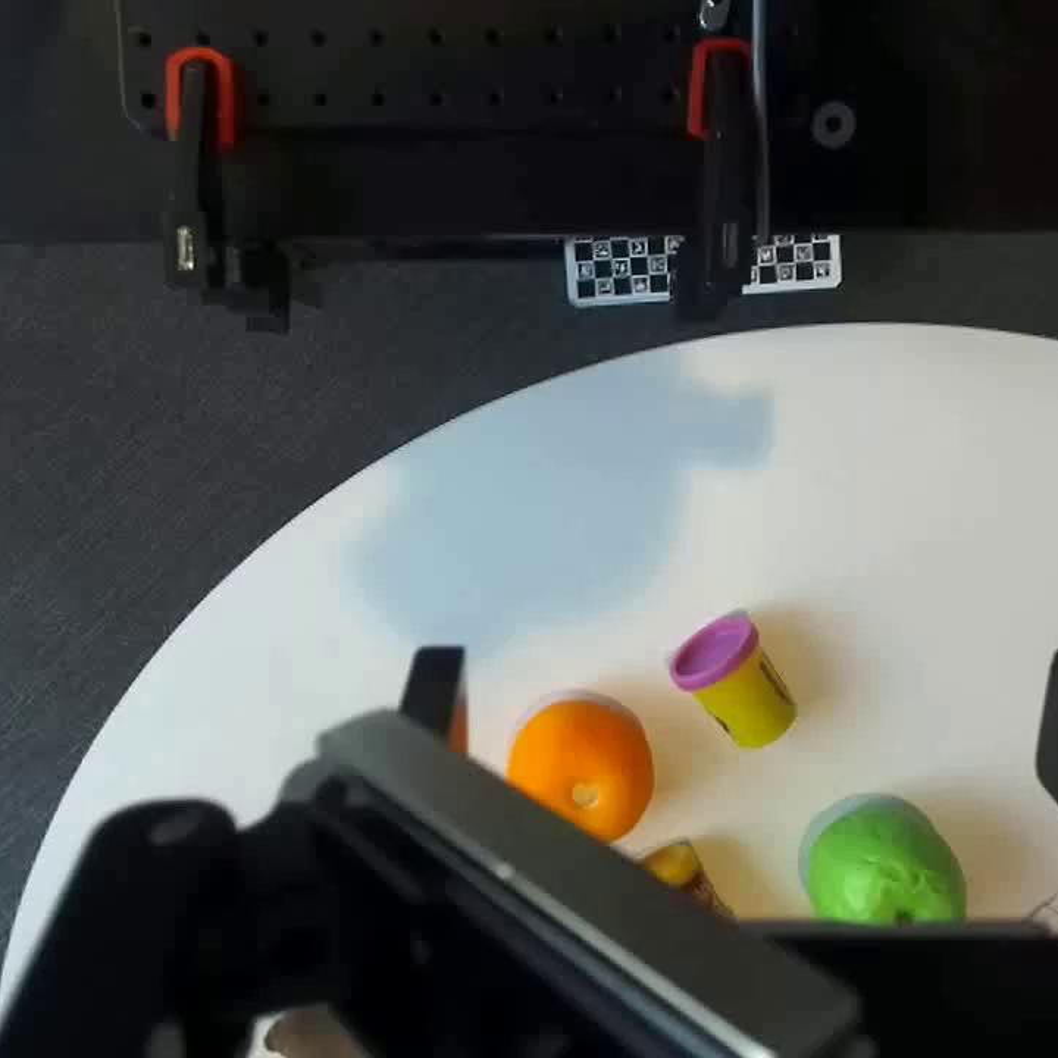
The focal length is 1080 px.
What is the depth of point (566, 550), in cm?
57.6
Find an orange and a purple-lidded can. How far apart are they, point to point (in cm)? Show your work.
Orange: pixel (581, 766), depth ≈ 53.8 cm
Purple-lidded can: pixel (736, 682), depth ≈ 53.5 cm
Difference in the image plane ≈ 8.8 cm
Depth difference = 53.8 − 53.5 = 0.3 cm
Distance = √(difference in the image plane² + depth difference²) = √(8.8² + 0.3²) = 8.8 cm
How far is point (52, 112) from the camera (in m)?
0.587
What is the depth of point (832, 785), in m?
0.590
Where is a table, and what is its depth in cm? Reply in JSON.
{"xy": [976, 472], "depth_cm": 55.5}
